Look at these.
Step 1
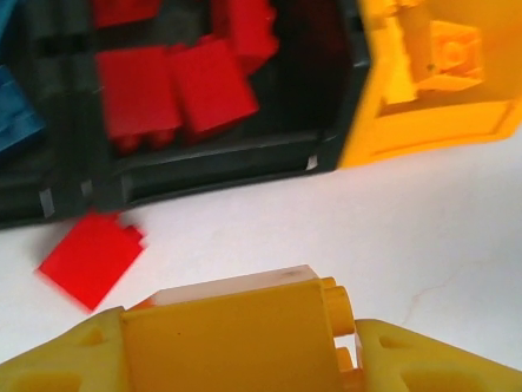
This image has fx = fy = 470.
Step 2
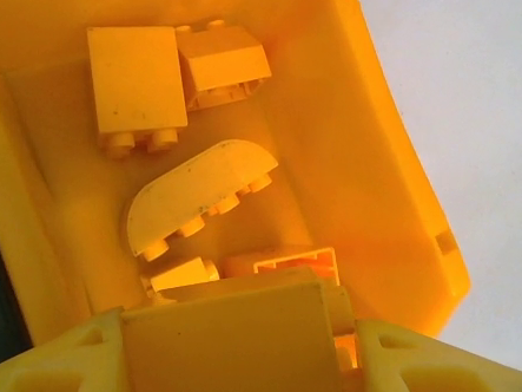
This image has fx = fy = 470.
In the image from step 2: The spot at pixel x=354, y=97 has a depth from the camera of fifteen centimetres.
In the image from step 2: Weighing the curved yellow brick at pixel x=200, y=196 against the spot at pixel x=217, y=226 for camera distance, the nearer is the curved yellow brick at pixel x=200, y=196.
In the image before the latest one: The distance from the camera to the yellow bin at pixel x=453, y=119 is twenty-five centimetres.
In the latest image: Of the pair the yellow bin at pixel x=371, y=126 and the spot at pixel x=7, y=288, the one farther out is the yellow bin at pixel x=371, y=126.
